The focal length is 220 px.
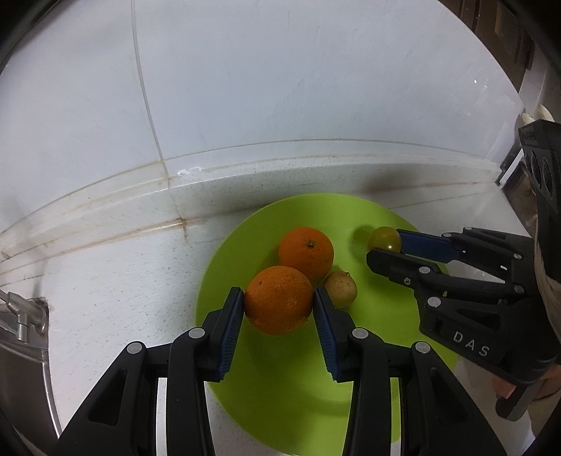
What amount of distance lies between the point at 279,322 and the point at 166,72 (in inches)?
6.52

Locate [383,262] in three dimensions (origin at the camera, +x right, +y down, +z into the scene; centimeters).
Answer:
(7.2, 1.7, 13.4)

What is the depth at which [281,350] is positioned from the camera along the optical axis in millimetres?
132

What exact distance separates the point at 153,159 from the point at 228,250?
0.321 ft

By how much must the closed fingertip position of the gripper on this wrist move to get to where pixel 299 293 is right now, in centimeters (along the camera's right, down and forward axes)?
(1.1, -0.7, -2.4)

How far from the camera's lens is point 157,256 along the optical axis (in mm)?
170

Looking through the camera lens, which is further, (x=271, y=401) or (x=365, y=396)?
(x=271, y=401)

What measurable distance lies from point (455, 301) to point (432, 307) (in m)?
0.02

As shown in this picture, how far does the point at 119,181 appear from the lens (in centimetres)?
14.5

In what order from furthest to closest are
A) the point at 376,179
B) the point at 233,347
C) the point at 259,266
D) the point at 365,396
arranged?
the point at 376,179 → the point at 259,266 → the point at 233,347 → the point at 365,396

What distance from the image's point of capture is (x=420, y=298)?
0.307 feet

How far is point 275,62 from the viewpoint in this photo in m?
0.11

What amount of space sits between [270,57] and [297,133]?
0.238 ft

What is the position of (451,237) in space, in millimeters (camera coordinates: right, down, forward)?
(126, -1, 120)

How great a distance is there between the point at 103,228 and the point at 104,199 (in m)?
0.03

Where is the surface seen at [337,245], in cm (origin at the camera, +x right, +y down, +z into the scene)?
(5.1, 0.6, 18.2)

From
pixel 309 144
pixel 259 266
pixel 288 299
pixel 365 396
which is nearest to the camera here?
pixel 365 396

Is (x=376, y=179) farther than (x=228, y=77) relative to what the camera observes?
Yes

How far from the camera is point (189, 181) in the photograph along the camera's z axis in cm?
16.4

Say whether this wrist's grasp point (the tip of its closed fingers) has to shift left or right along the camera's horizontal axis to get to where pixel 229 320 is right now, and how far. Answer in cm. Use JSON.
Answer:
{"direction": "left", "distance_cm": 2.1}

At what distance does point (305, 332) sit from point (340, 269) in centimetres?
5.9

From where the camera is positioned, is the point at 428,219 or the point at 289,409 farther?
the point at 428,219

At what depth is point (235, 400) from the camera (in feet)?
0.33

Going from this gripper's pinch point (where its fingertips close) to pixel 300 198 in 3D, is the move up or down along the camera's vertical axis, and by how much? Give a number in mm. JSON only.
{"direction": "up", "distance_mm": 71}

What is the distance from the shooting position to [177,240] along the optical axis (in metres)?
0.18

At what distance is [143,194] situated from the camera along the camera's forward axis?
155 millimetres

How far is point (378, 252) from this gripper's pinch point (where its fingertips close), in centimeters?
7.4
